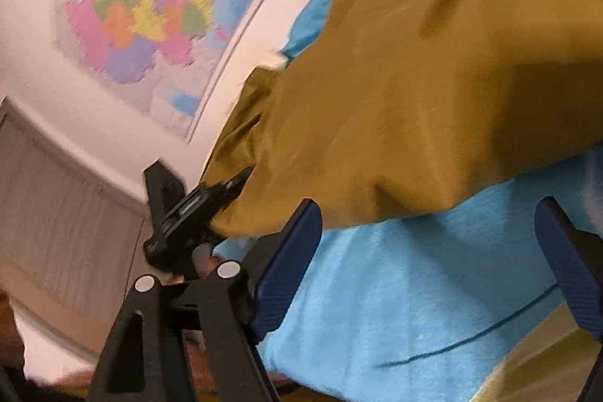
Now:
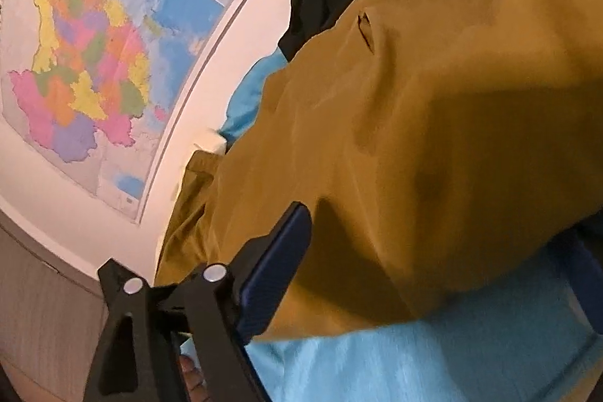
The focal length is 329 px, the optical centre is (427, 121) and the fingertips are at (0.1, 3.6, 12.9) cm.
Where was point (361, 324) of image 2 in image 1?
[398, 212]
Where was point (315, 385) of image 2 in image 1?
[342, 279]
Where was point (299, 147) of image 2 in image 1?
[360, 61]
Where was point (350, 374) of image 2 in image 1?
[376, 266]
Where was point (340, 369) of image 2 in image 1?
[369, 261]
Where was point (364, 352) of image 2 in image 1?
[394, 242]
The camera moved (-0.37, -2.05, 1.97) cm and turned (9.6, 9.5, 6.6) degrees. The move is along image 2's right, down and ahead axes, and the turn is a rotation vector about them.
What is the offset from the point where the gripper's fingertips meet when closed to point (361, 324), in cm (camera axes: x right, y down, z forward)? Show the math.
Match in image 1: (398, 212)
Lens distortion: too large to triangulate
Depth by eye: about 13.5 cm
Right of the camera: about -3.2 cm
Down from the camera: about 9.8 cm
Offset = (right, down, depth) - fingertips = (-3.2, 9.8, 13.5) - (0.1, 3.6, 12.9) = (-3.3, 6.2, 0.6) cm
Would the fingertips close on that exact spot? no
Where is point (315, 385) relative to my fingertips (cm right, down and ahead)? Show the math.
Match in image 1: (342, 279)
Lens distortion: too large to triangulate
Depth by eye: about 14.8 cm
Right of the camera: about -7.1 cm
Down from the camera: about 16.7 cm
Offset = (right, down, depth) - fingertips = (-7.1, 16.7, 14.8) - (0.1, 3.6, 12.9) = (-7.2, 13.1, 1.9) cm
Would the fingertips close on that exact spot? no
